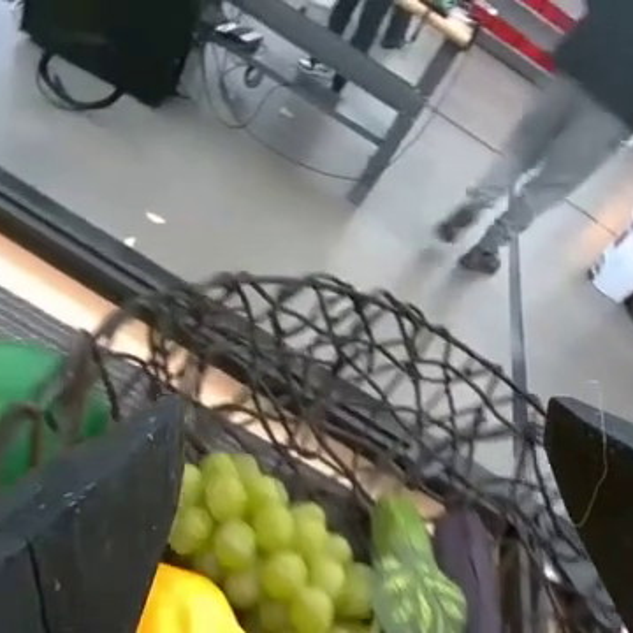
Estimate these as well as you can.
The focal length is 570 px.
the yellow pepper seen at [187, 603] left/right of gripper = left
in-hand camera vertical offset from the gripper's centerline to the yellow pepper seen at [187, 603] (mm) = down 111
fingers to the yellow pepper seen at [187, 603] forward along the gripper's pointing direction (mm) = 60
